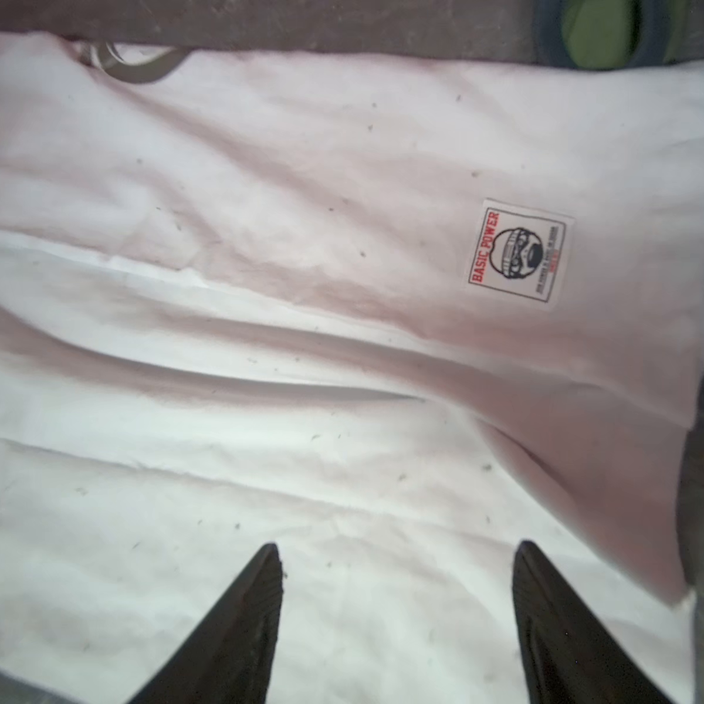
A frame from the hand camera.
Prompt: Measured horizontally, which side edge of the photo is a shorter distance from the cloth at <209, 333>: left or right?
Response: Left

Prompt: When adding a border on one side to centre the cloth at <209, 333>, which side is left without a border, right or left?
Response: Right

